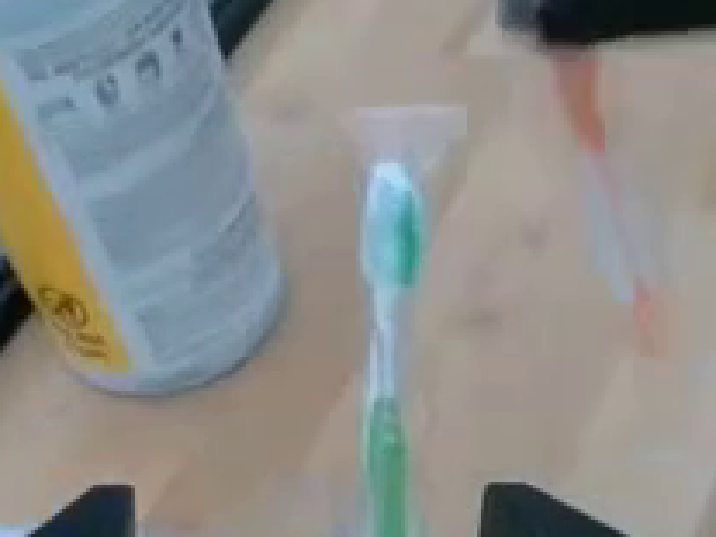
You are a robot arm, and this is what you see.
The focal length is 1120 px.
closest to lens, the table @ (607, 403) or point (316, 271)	the table @ (607, 403)
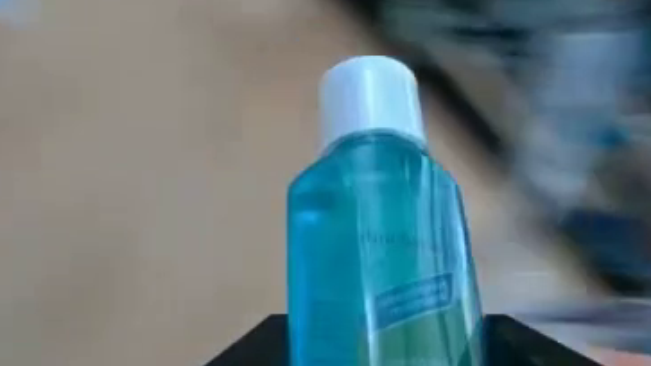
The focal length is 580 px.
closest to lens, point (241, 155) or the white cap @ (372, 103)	the white cap @ (372, 103)
